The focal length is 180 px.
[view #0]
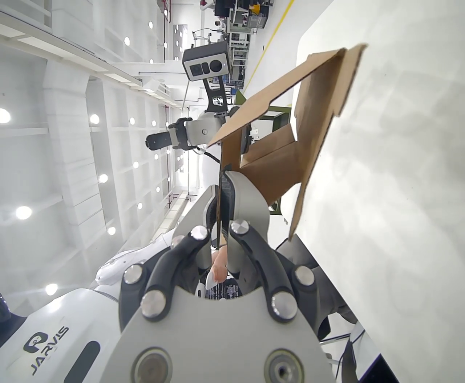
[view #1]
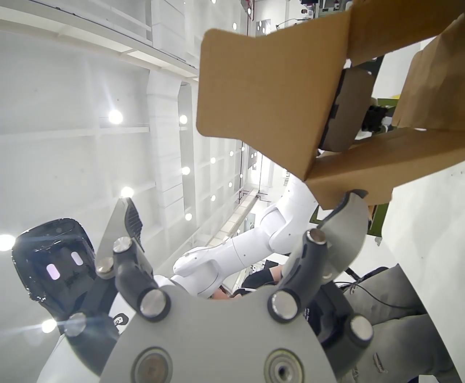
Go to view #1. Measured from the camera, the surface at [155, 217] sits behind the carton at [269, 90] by 4.171 meters.
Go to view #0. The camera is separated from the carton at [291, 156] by 0.146 meters.
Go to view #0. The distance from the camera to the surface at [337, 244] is 0.340 meters.
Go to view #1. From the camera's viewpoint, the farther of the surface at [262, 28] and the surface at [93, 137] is the surface at [262, 28].
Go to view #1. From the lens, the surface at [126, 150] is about 3.462 meters away.
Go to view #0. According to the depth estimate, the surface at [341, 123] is 0.335 meters from the camera.
